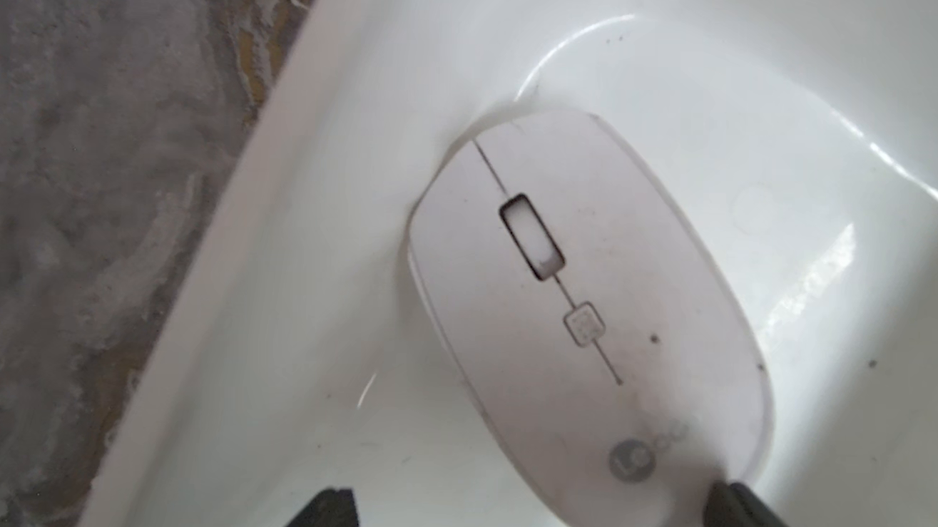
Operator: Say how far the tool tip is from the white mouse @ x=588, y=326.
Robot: 3.5 centimetres
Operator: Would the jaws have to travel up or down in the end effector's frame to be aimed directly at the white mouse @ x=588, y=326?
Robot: up
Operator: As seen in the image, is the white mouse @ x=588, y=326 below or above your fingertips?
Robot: above
